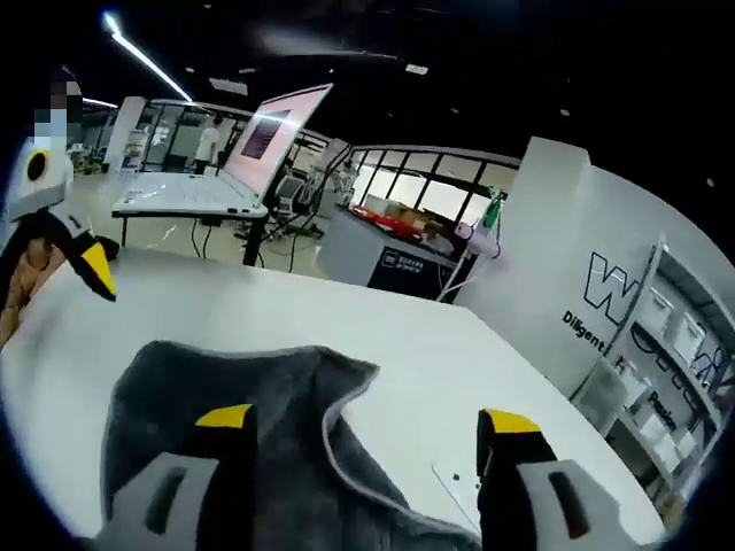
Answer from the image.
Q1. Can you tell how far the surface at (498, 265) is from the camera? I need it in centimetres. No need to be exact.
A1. The camera is 223 centimetres from the surface at (498, 265).

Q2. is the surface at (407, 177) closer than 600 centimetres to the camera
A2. yes

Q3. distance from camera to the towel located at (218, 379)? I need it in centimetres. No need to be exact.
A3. It's 20 centimetres away.

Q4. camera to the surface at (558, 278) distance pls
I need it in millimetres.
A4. That's 1761 millimetres.

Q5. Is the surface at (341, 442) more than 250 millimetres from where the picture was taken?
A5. no

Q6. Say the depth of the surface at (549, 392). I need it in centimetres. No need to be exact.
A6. Around 51 centimetres.

